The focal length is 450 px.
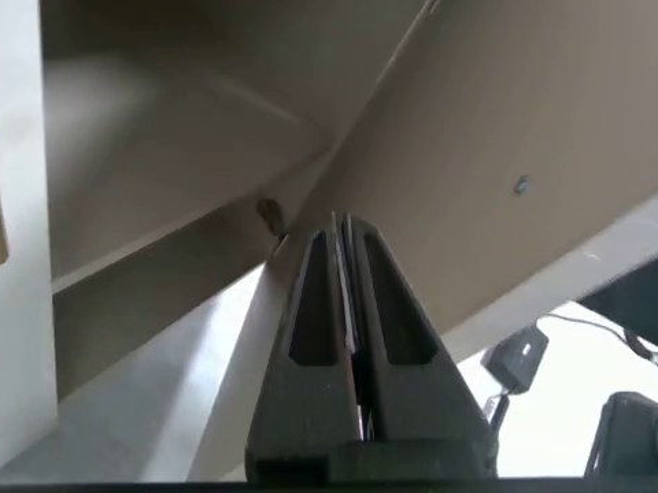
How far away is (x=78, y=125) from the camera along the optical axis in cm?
38.3

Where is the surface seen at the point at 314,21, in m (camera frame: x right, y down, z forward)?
(-0.016, -0.250, 0.495)

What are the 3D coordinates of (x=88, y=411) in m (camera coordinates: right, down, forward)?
(-0.337, 0.231, 0.600)

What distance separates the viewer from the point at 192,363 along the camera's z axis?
2.325ft

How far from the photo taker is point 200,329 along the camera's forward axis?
0.747m

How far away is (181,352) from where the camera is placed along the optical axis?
709 millimetres

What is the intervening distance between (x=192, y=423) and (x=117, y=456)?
0.111 meters

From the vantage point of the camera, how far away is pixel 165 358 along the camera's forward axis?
69.1cm

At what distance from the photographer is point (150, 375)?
666 mm

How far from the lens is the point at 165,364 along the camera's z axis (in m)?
0.685

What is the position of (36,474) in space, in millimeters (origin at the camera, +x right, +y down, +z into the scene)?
(-369, 288, 534)

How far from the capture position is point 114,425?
606 millimetres

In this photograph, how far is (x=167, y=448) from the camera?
62.5cm
